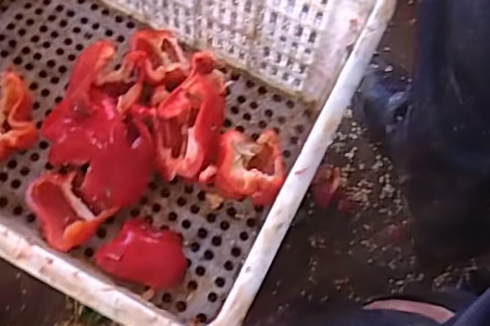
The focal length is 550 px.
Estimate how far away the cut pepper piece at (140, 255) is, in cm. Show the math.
Edges: (100, 247), (184, 276)
Physical span ≈ 9.4 cm
Apparent span = √((184 - 100)² + (276 - 247)²) = 89 px
Distance = focal length · physical span / apparent span = 550 · 9.4 / 89 = 58.1 cm
